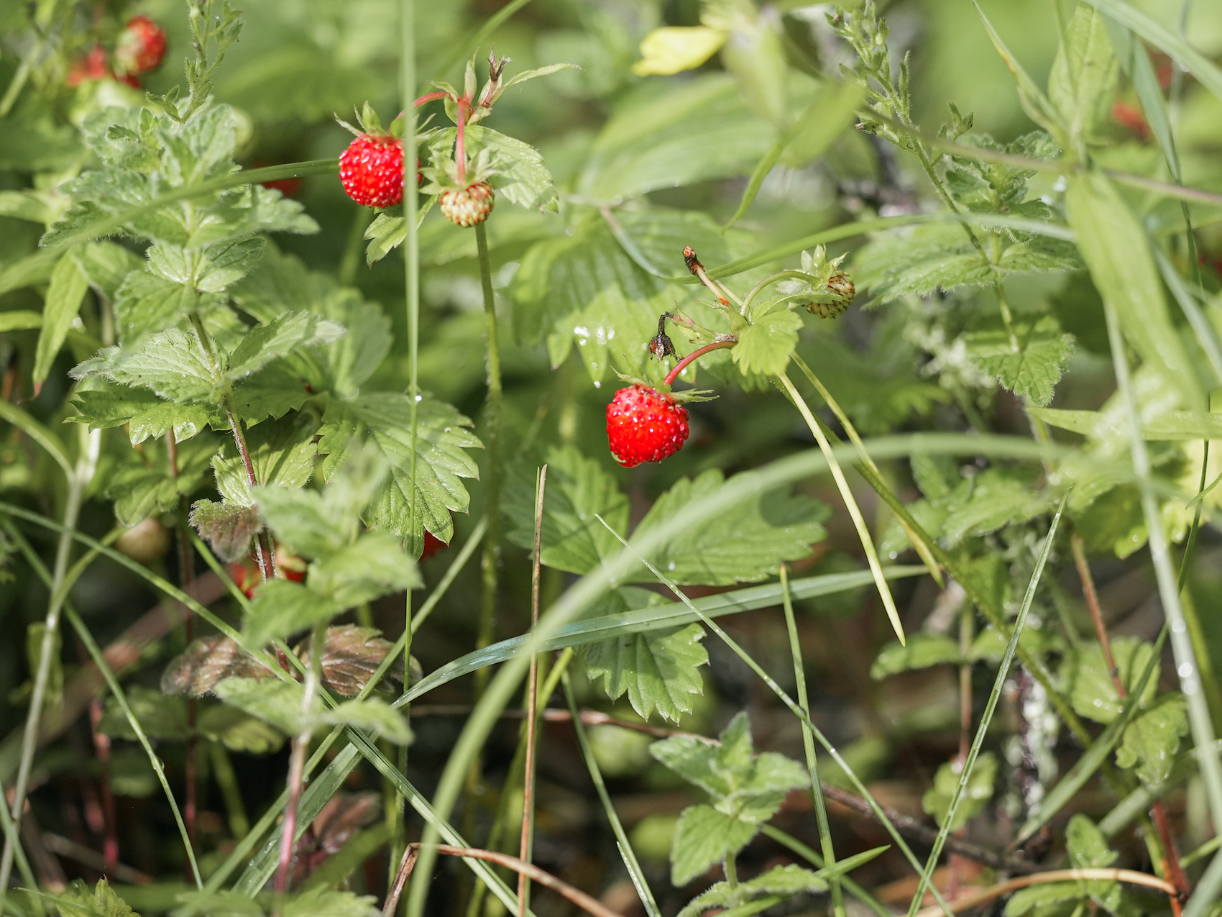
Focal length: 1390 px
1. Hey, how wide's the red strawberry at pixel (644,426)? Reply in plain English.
Best guess: 1.2 cm.
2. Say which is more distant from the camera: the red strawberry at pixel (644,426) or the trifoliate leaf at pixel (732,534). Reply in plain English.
That would be the trifoliate leaf.
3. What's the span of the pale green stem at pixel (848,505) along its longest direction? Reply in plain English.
My estimate is 4.3 cm.
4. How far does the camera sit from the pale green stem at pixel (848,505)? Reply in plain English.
Around 19.9 cm.
